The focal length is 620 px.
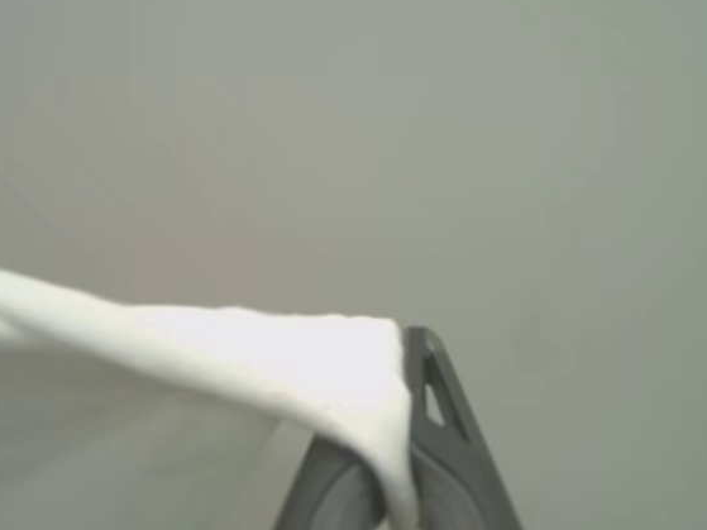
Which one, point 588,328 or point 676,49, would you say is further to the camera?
point 588,328

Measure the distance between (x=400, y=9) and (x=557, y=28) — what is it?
0.08 metres

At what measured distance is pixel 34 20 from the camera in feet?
1.11

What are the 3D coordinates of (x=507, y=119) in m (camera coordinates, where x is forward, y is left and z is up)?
(0.336, -0.084, 0.079)

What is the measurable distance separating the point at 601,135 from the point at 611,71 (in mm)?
34

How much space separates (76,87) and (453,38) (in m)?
0.21

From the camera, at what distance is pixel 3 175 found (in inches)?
14.12

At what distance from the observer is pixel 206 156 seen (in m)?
0.35

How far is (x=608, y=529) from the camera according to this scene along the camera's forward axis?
39.2 centimetres

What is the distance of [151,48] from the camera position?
1.109ft

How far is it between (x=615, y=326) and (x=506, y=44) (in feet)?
0.57

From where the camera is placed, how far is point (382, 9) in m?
0.32

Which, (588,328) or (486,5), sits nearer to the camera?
(486,5)

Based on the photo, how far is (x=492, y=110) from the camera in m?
0.33

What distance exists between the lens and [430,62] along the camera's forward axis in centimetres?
32.6

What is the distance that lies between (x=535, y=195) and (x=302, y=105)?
138mm

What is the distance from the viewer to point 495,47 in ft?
1.07

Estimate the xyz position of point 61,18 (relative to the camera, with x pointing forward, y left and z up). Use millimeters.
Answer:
(338, 156, 132)

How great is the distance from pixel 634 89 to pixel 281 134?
7.57 inches

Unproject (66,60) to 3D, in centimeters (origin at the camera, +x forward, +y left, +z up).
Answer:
(34.3, 15.6, 11.1)
